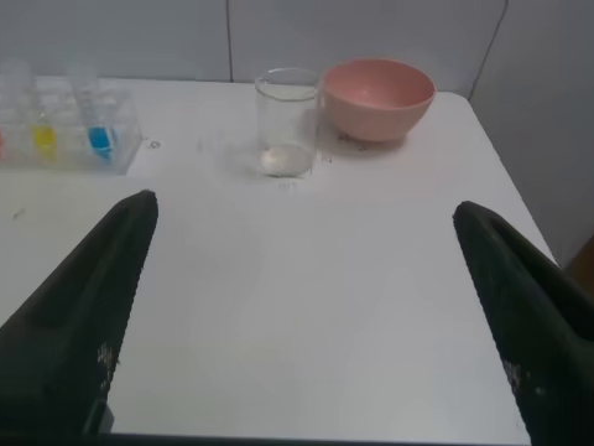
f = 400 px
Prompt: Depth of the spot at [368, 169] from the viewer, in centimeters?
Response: About 52.1 cm.

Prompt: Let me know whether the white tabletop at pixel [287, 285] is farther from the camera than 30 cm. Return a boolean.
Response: True

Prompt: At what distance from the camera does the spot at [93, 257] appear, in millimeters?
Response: About 85 mm.

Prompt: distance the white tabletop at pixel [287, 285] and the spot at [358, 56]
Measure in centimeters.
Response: About 42.6 cm.

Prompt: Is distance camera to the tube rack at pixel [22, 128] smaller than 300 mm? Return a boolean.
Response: False

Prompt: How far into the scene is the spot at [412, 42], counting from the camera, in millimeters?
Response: About 627 mm.

